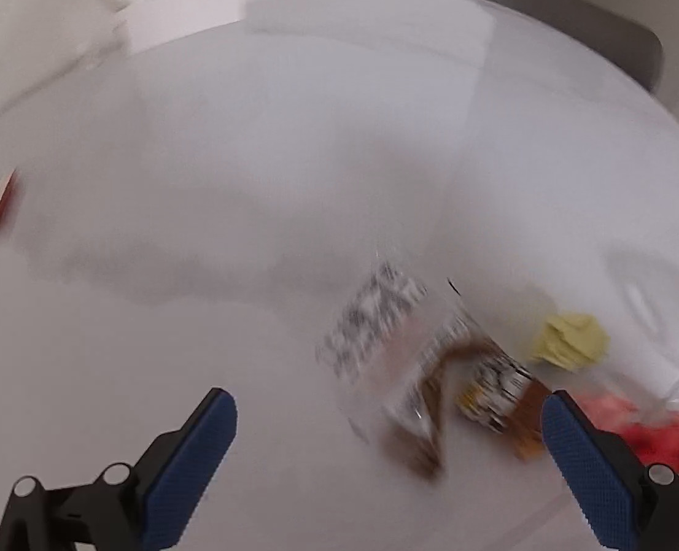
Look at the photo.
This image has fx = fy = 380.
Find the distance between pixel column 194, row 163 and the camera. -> ~29 centimeters.
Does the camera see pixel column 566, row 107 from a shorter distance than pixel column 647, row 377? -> No.
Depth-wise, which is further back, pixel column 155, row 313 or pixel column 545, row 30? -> Pixel column 545, row 30.
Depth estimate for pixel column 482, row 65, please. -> ~40 centimeters.
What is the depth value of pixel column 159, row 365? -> ~20 centimeters.
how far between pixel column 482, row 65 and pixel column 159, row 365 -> ~47 centimeters.
